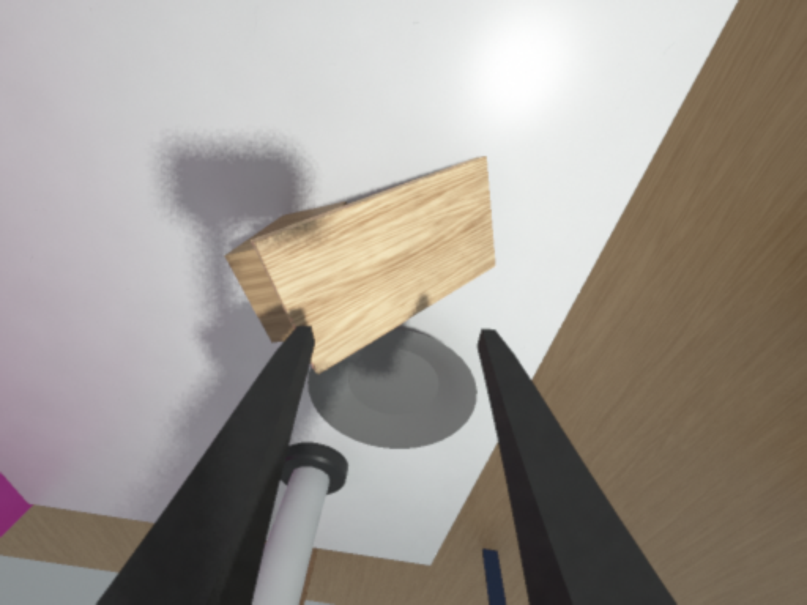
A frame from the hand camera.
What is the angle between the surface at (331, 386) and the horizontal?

around 28 degrees

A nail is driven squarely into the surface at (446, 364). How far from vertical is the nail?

around 28 degrees

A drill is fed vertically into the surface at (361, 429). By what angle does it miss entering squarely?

around 29 degrees

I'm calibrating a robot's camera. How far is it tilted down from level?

around 59 degrees

